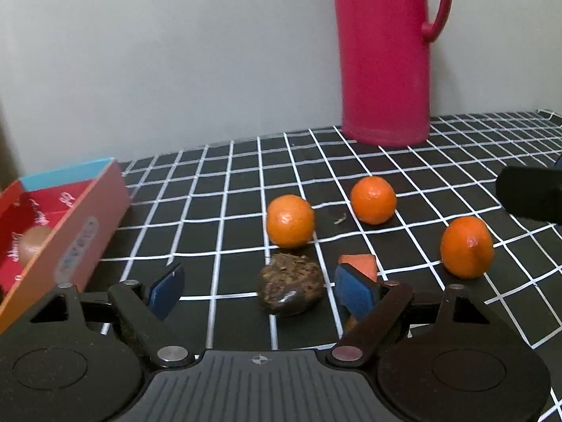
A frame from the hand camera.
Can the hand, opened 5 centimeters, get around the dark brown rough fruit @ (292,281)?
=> yes
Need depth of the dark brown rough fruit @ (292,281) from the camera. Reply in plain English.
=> The dark brown rough fruit @ (292,281) is at a depth of 16.7 centimeters.
